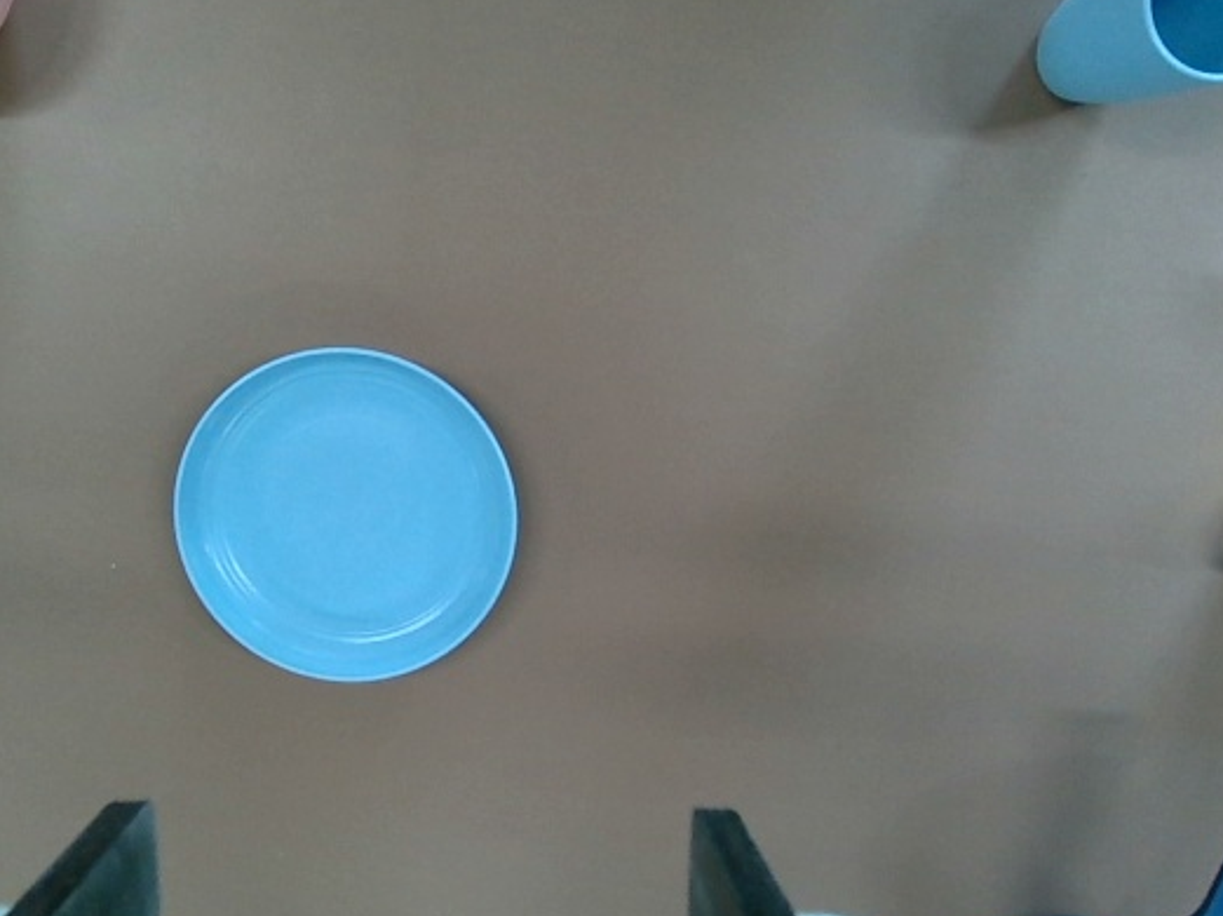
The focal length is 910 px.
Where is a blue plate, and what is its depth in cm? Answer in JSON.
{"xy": [341, 501], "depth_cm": 54.3}
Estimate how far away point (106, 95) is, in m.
0.50
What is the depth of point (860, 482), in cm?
54.0
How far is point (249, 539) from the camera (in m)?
0.55
